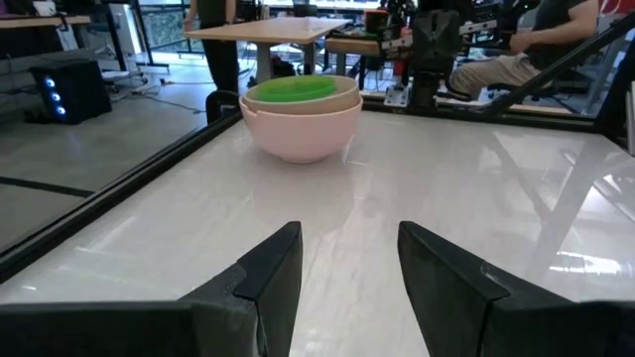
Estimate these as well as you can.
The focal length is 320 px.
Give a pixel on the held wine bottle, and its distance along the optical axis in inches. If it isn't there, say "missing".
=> missing
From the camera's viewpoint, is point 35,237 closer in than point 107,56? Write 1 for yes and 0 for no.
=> 1
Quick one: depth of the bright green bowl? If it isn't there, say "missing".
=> ~20.5 inches.
